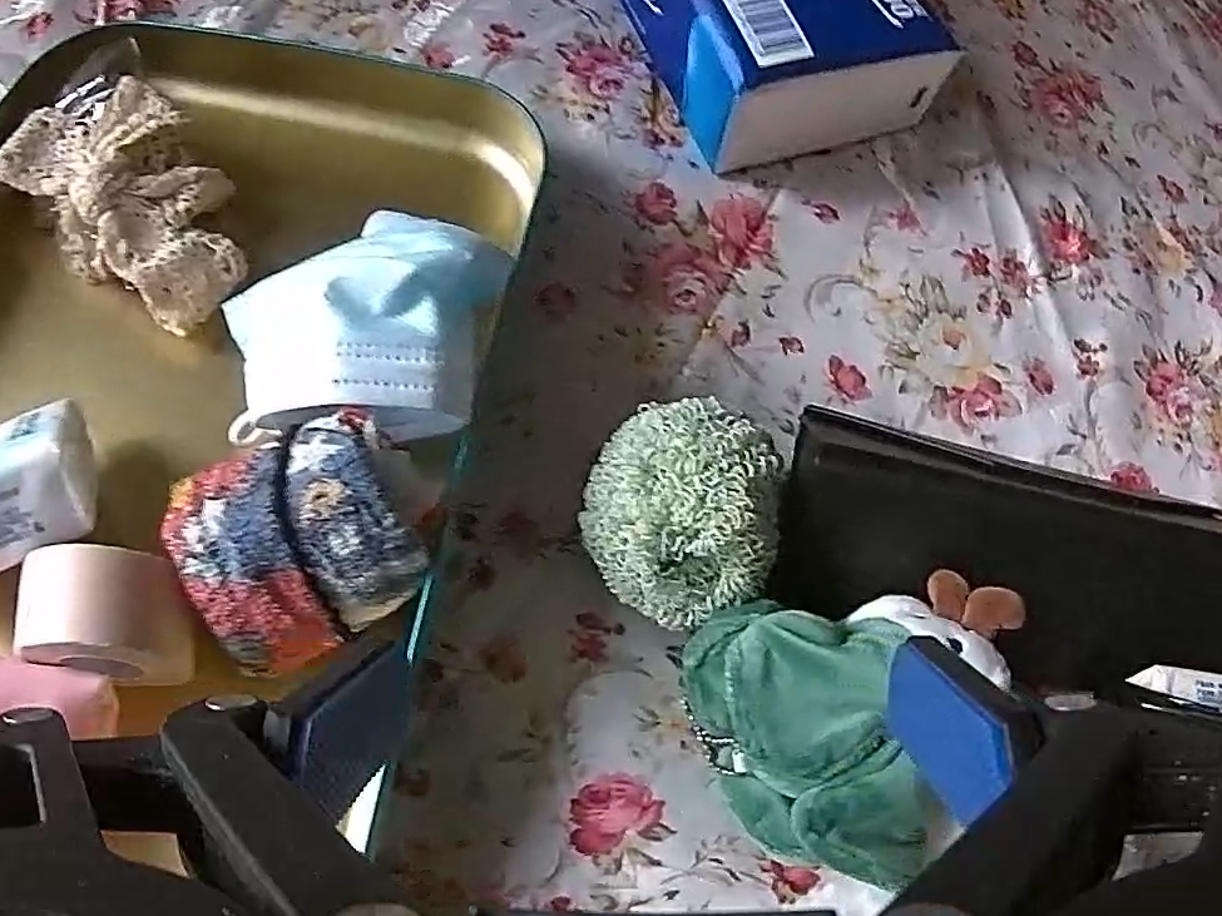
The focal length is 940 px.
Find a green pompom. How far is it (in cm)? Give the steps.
Position in the image: (681, 509)
Edges: (658, 624), (705, 397)
Span in the image = sqrt((705 - 658)^2 + (624 - 397)^2) = 232 px
Actual span: about 6.3 cm
Distance = focal length * actual span / span in the image = 940 * 6.3 / 232 = 25.5 cm
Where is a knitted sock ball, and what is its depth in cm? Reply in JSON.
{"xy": [298, 540], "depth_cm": 20.6}
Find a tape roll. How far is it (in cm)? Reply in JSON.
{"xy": [98, 615], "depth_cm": 18.9}
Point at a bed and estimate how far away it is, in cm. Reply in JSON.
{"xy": [1088, 246], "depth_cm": 35.3}
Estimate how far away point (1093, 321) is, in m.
0.340
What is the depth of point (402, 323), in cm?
22.7
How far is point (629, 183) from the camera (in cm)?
33.1
